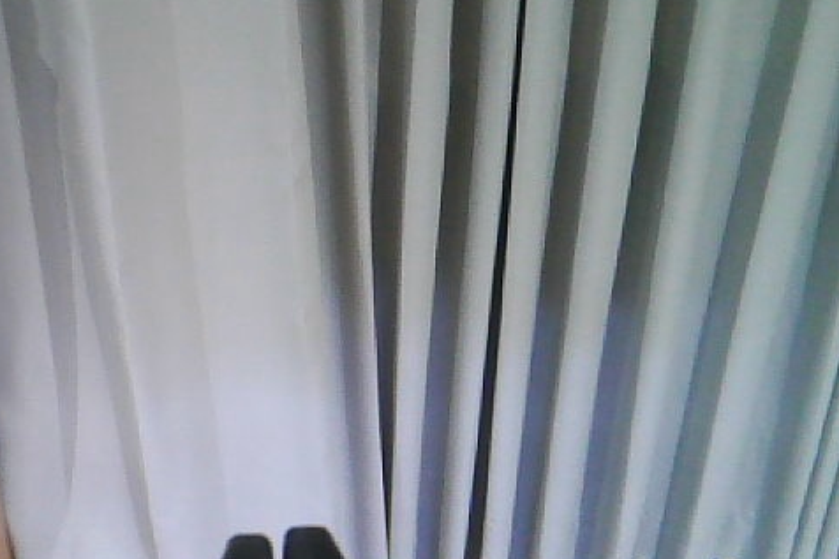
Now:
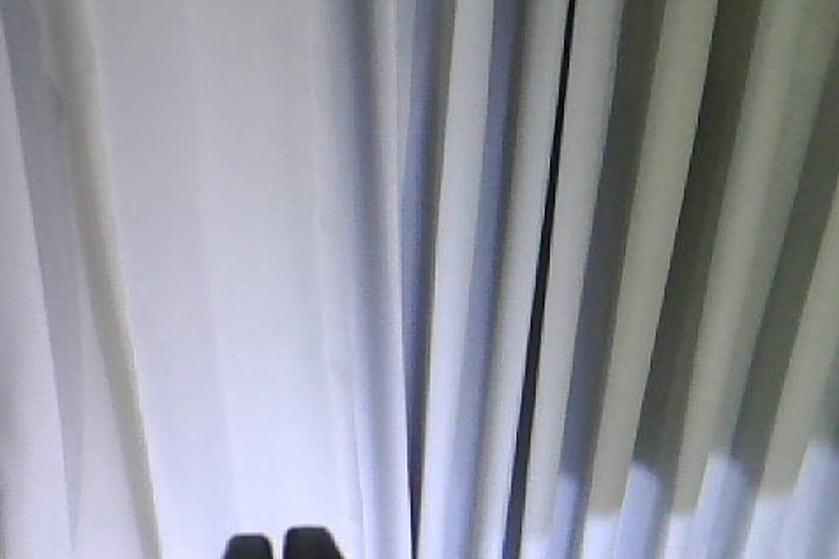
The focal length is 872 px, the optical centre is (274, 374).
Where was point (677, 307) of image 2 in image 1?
[629, 282]
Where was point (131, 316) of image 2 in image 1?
[121, 282]
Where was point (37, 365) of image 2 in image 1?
[35, 331]
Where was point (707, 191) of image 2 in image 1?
[654, 172]
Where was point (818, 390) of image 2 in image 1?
[761, 359]
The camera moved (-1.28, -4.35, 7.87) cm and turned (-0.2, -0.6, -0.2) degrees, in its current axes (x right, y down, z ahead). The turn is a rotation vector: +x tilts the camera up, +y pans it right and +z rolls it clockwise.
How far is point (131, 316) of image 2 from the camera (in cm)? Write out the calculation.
Same point in image 1: (121, 282)
Lens distortion: small
With the camera's turn undone = (121, 282) rotated by (0.2, 0.6, 0.2) degrees = (131, 279)
Shift in y = 279 - 316 = -37 px
Pixels from centre = 279 - 374 = -95 px
Depth = (focal length * move down - pixels from centre * move ahead) / shift = (872 * (-4.35) - (-95) * 7.87) / (-37) = (-3793.2 - (-747.65)) / (-37) = -3045.55 / (-37) = 82.3 cm
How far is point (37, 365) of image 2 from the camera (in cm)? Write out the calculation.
Same point in image 1: (35, 331)
Lens distortion: small
With the camera's turn undone = (35, 331) rotated by (0.2, 0.6, 0.2) degrees = (45, 327)
Shift in y = 327 - 365 = -38 px
Pixels from centre = 327 - 374 = -47 px
Depth = (focal length * move down - pixels from centre * move ahead) / shift = (872 * (-4.35) - (-47) * 7.87) / (-38) = (-3793.2 - (-369.89)) / (-38) = -3423.31 / (-38) = 90.1 cm
